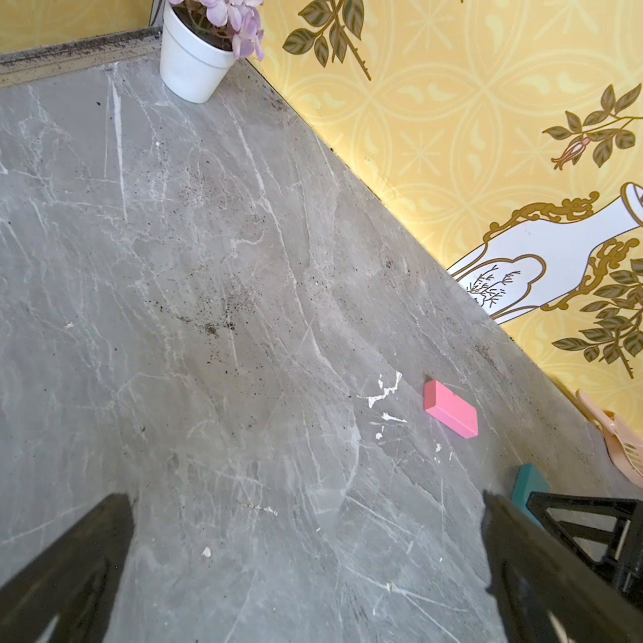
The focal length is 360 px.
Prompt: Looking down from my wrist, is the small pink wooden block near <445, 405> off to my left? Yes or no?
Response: No.

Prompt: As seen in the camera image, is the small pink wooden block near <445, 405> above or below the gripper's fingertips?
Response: Above.

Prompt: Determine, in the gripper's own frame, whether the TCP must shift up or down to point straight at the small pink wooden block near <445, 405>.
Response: Down.

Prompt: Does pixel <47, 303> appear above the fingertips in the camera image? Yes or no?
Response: Yes.

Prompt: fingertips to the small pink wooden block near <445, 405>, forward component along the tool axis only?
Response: About 20.5 centimeters.

